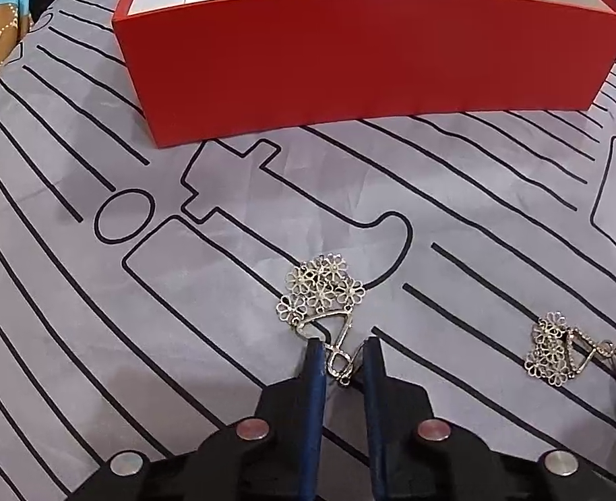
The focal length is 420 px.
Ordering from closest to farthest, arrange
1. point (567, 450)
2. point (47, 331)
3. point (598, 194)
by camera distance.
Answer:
point (567, 450) < point (47, 331) < point (598, 194)

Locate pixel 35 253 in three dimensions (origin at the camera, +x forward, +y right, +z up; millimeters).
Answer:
(144, -113, -2)

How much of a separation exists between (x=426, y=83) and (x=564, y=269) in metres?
0.095

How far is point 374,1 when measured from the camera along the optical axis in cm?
12.2

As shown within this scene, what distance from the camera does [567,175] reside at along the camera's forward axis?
160 millimetres

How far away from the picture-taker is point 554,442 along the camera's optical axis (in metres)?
0.111

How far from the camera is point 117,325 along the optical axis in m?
0.132

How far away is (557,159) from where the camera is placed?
16.5cm

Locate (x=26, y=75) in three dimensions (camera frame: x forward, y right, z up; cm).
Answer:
(20.5, -18.4, 11.0)

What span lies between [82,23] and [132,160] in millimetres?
163

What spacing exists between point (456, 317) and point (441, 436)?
0.065 meters

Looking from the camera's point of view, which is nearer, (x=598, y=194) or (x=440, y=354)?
(x=440, y=354)

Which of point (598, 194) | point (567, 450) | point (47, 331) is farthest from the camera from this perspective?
point (598, 194)

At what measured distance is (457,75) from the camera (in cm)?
15.7

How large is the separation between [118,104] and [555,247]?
211 millimetres

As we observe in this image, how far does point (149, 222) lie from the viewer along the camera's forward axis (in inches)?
5.95

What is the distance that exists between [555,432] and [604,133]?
0.159m

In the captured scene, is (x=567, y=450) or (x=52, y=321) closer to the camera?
(x=567, y=450)

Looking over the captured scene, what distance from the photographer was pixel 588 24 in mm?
131

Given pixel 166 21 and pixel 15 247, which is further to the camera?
pixel 15 247

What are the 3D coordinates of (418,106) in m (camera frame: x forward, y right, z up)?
(0.172, 0.049, 0.064)

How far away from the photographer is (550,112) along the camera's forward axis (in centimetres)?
18.1

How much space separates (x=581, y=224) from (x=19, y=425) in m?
0.235
